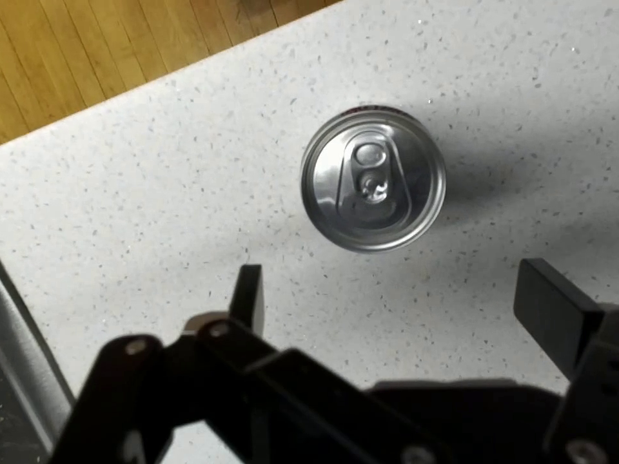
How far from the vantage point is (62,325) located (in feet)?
1.059

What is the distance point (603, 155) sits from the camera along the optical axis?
0.264 metres

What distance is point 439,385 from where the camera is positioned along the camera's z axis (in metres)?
0.099

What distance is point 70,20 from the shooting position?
44.35 inches

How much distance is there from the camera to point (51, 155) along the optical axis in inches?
11.48

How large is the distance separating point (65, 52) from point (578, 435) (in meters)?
1.336

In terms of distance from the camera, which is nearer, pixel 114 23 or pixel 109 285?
pixel 109 285

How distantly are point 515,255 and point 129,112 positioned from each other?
24.4 cm

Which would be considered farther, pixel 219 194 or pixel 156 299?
pixel 156 299

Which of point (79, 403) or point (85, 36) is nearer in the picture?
point (79, 403)

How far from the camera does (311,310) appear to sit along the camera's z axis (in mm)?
302

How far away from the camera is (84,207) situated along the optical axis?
0.979 ft

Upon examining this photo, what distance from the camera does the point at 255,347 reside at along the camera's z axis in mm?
108

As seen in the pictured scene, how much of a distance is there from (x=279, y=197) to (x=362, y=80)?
0.082 meters

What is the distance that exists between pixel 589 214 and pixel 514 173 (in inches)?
1.94

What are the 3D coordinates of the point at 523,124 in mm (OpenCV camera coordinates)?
(118, -60, 263)

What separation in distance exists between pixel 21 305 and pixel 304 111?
0.233 meters

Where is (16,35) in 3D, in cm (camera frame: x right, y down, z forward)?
(-72.1, -48.3, 115.2)

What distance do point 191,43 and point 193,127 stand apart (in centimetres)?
93.5

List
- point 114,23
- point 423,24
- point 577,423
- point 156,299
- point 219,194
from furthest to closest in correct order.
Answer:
1. point 114,23
2. point 156,299
3. point 219,194
4. point 423,24
5. point 577,423

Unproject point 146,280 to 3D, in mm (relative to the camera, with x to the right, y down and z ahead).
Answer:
(-107, 32, 308)

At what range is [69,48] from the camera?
1145 mm

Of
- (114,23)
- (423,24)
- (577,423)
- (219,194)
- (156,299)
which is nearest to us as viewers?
(577,423)
